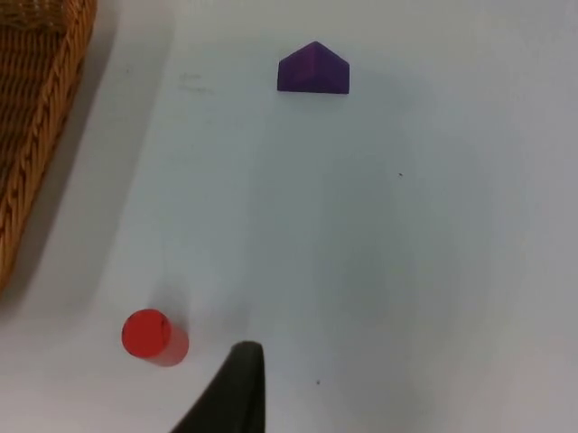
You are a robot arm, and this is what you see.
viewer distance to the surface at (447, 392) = 0.372 metres
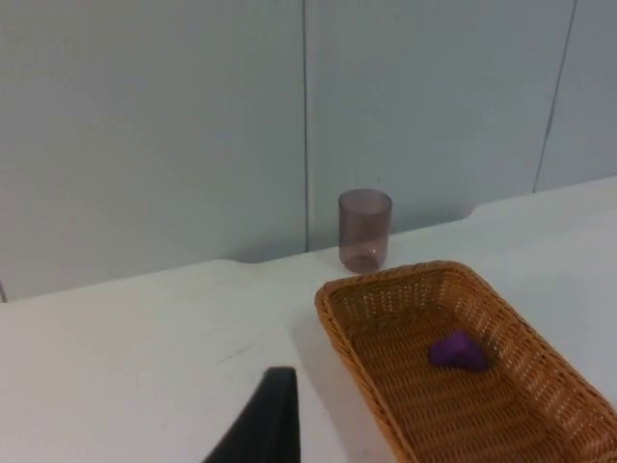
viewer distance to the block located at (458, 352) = 0.620 metres
